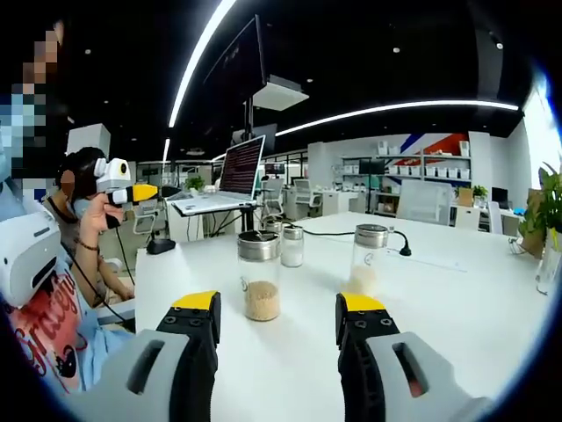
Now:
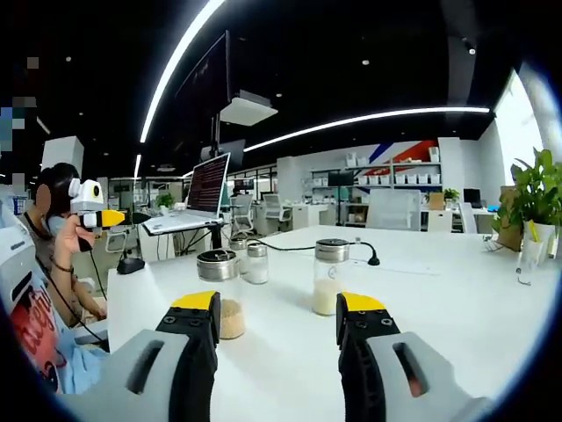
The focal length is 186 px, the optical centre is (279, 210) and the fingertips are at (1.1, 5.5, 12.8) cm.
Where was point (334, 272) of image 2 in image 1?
[370, 259]
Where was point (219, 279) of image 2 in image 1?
[260, 259]
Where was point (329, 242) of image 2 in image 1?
[369, 227]
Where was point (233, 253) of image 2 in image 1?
[275, 234]
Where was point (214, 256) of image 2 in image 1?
[256, 236]
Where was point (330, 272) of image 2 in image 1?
[366, 258]
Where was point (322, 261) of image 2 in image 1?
[361, 246]
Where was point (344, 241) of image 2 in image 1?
[383, 227]
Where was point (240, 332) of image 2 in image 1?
[275, 315]
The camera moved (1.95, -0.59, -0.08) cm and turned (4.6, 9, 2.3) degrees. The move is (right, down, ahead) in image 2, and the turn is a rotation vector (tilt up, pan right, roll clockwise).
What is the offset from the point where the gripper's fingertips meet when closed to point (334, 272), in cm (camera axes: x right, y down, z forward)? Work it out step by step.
Same point in image 1: (370, 259)
Lens distortion: too large to triangulate
Estimated depth ~ 26.0 cm
Right of the camera ~ 8.2 cm
Down from the camera ~ 9.4 cm
From the fingertips = (right, down, depth) - fingertips = (8.2, 9.4, 26.0) - (1.1, 5.5, 12.8) = (7.1, 3.9, 13.2) cm
Between the fingers? no
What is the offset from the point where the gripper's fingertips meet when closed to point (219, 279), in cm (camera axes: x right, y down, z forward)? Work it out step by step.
Same point in image 1: (260, 259)
Lens distortion: too large to triangulate
Estimated depth ~ 20.2 cm
Right of the camera ~ -7.2 cm
Down from the camera ~ 8.2 cm
From the fingertips = (right, down, depth) - fingertips = (-7.2, 8.2, 20.2) - (1.1, 5.5, 12.8) = (-8.3, 2.7, 7.4) cm
Between the fingers? no
